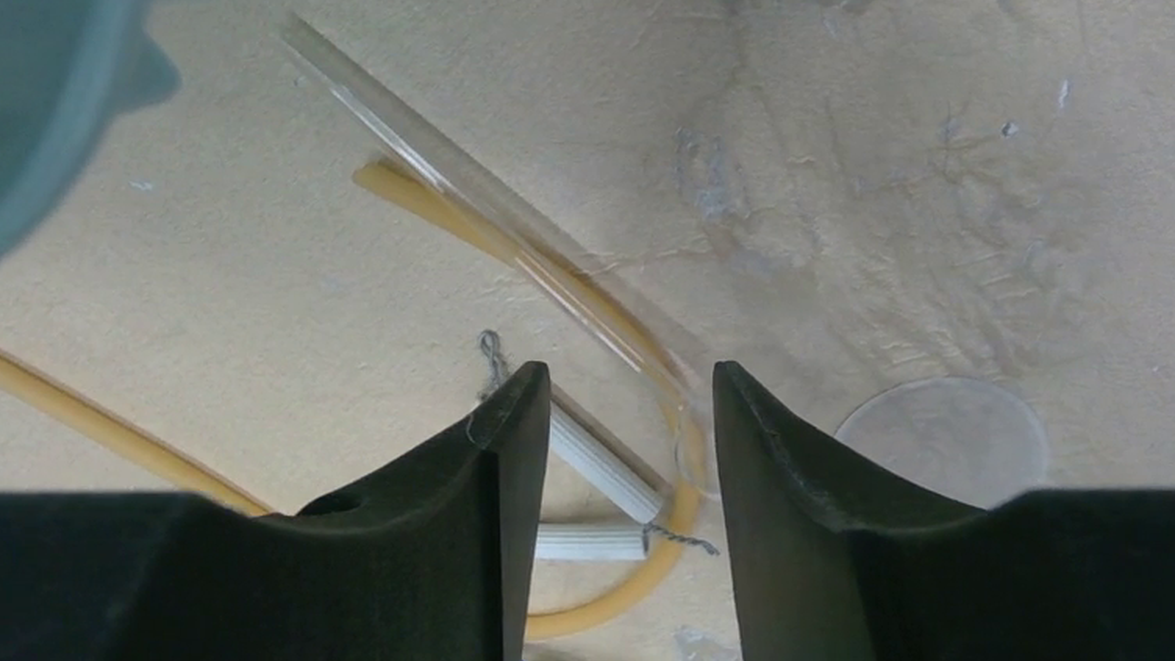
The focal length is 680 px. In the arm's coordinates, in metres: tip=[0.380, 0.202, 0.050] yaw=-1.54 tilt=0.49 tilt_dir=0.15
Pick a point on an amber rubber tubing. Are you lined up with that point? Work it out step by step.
Amber rubber tubing: at (378, 177)
Spot straight below the gripper: (641, 301)
Error right in the picture ≈ -0.069 m
Error up in the picture ≈ 0.033 m
Picture right, in the arm's axes = (cos(yaw), sin(yaw)) = (cos(-1.54), sin(-1.54)) = (0.031, -1.000)
Picture up, in the arm's axes = (-sin(yaw), cos(yaw)) = (1.000, 0.031)
Move = error right × picture right + error up × picture up = -0.069 × (0.031, -1.000) + 0.033 × (1.000, 0.031) = (0.031, 0.070) m
Goal = tip + move = (0.380, 0.202) + (0.031, 0.070) = (0.411, 0.272) m
Length of the move = √(0.031² + 0.070²) = 0.077 m
Lined up (within 0.02 m)? 0.077 ≥ 0.02, so no
